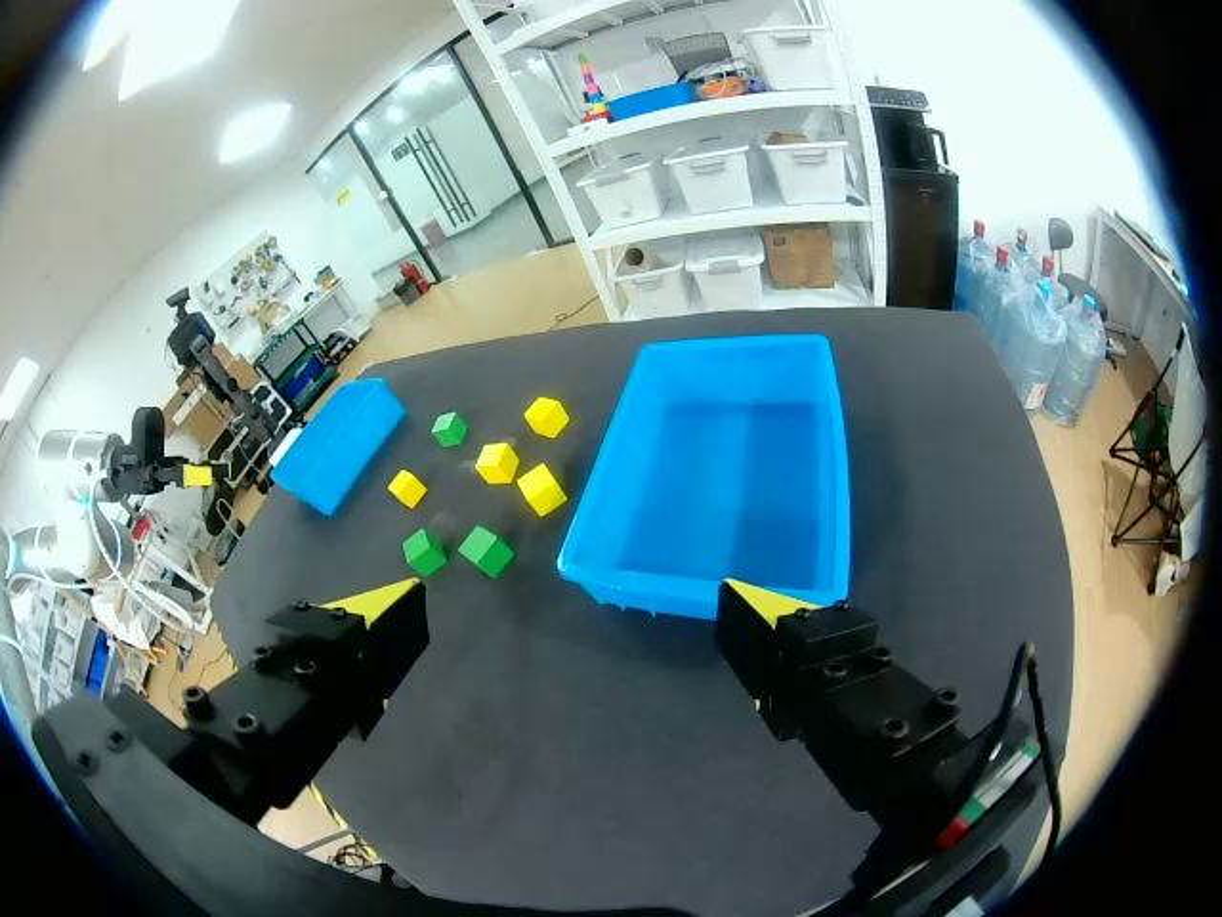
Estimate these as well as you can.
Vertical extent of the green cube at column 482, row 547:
0.03m.
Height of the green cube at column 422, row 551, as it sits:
0.03m.
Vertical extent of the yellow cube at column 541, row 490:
0.03m.
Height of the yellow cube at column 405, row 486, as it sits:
0.03m.
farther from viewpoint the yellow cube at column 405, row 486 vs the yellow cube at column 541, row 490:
The yellow cube at column 405, row 486.
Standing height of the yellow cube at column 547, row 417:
0.03m.
